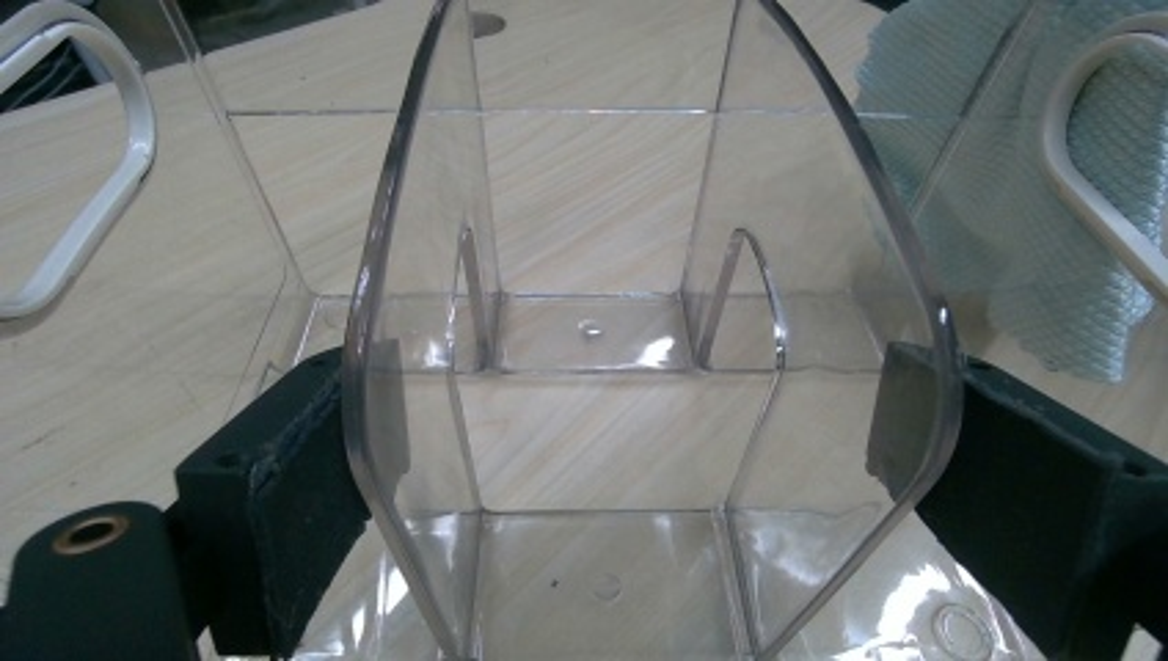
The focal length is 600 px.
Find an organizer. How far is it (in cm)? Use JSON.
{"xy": [643, 282], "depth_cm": 26.5}
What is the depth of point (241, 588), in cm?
6.3
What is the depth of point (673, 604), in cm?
17.7
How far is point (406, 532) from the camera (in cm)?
8.8
